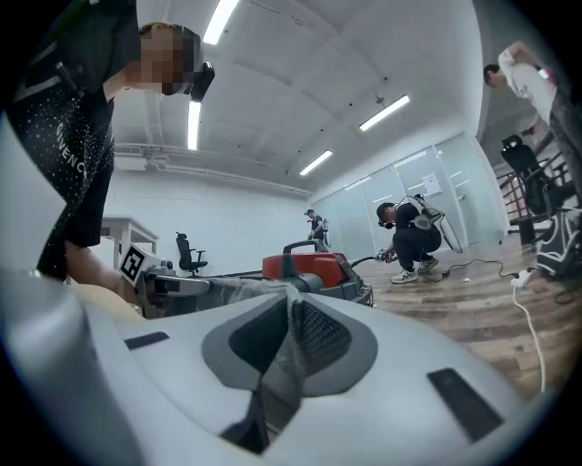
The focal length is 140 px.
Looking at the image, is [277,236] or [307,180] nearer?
[277,236]

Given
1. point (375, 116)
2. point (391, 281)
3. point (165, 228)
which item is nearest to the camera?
point (391, 281)

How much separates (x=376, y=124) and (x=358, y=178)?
1761 millimetres

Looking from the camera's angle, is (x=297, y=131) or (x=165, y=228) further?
(x=297, y=131)

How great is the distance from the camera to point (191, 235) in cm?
327.4

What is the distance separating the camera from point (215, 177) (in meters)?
3.566

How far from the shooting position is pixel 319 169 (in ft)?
16.755

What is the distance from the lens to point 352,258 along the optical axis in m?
4.097

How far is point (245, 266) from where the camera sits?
3961 millimetres

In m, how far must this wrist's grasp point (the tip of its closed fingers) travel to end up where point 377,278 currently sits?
1.961

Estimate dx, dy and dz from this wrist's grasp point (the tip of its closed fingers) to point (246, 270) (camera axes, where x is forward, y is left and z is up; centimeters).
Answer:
(385.9, 139.3, -118.1)

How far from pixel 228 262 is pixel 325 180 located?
4394 millimetres

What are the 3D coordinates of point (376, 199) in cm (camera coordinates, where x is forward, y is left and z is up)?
(346.5, -235.5, 85.4)

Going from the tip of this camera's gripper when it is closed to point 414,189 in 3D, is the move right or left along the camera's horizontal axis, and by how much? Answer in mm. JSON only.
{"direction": "right", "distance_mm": 2960}

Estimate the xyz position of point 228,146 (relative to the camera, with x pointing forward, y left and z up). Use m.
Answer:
(3.743, 2.041, 2.643)

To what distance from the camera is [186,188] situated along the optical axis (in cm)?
337.2

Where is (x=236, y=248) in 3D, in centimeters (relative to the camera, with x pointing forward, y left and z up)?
(394.6, 168.9, -53.7)

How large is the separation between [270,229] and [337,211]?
2.400 meters

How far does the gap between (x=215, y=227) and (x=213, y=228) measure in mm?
60

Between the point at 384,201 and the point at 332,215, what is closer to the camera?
the point at 384,201

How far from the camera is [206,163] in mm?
3664

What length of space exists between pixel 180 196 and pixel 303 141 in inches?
160.20

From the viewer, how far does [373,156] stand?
3.441 metres

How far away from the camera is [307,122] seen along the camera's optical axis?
3227 mm

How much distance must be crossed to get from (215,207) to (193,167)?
130.1cm

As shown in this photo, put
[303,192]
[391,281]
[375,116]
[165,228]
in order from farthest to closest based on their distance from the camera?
1. [303,192]
2. [165,228]
3. [375,116]
4. [391,281]

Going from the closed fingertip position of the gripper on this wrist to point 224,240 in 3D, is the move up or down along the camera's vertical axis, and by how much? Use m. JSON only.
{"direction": "down", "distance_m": 0.257}
